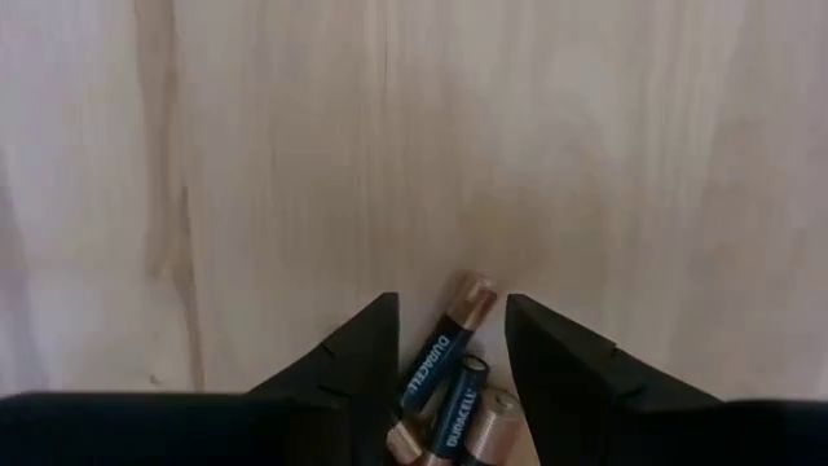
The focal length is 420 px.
Question: camera view, up or down, to get the fingers pointed at the small dark battery at pixel (x=456, y=414)
Answer: down

Question: What's the depth of the small dark battery at pixel (x=456, y=414) in this frame? A rough figure will do.
Answer: approx. 12 cm

